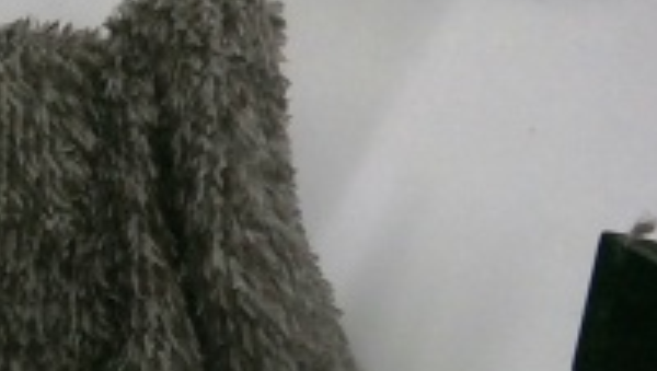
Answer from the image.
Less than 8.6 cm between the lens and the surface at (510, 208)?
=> No
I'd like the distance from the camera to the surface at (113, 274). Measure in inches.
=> 4.6
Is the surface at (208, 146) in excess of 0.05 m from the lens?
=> Yes
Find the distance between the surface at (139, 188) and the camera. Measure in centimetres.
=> 12.0
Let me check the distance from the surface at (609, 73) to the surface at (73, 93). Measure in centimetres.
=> 14.3
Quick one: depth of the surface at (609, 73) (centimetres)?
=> 20.8
